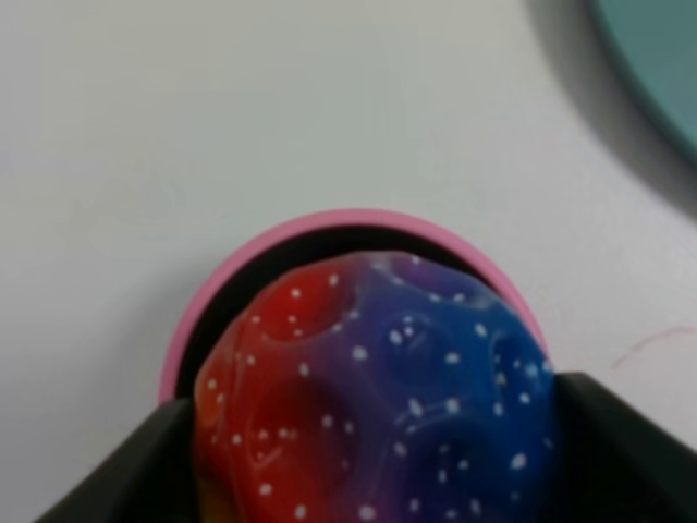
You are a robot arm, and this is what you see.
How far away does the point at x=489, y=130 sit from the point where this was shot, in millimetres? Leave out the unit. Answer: 205
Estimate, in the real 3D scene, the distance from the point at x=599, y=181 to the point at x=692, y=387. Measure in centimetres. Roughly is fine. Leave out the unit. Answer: 7
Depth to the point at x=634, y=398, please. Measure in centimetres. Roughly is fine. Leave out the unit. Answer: 19
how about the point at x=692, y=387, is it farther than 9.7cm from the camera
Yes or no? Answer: Yes.
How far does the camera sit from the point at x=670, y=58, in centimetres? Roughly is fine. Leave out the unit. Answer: 19
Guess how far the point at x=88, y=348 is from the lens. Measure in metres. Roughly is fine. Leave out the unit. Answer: 0.20
